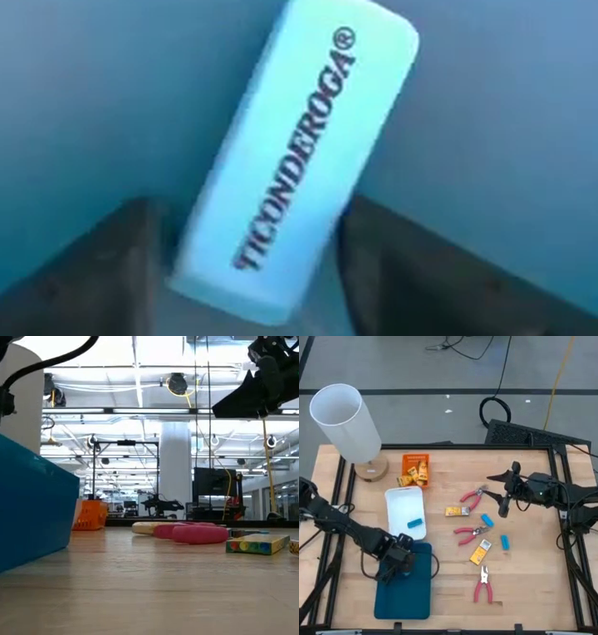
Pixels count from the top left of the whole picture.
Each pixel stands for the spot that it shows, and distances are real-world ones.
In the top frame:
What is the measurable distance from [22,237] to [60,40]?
0.037 meters

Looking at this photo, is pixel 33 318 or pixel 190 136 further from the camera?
pixel 190 136

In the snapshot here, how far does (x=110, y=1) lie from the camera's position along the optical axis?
103mm

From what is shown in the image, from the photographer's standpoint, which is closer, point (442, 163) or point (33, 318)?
point (33, 318)

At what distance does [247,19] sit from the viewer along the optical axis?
109 millimetres

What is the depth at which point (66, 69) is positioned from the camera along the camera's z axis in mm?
103

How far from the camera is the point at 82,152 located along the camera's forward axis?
107 mm

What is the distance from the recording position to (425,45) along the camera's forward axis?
116 millimetres

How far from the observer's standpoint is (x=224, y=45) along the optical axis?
0.109 metres

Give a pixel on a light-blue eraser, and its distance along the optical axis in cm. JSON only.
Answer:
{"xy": [295, 147], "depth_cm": 10.2}

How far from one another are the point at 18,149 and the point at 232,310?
0.155ft

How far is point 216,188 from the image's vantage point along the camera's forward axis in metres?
0.102

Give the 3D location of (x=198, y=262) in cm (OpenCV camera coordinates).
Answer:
(-1.7, 1.6, 10.3)

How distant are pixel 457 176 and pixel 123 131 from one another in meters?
0.063

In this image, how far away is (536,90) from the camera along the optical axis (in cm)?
12.3

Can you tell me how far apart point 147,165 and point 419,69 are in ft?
0.172

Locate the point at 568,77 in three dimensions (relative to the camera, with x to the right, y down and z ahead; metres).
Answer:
(0.049, -0.017, 0.124)

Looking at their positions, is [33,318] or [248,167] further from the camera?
[248,167]
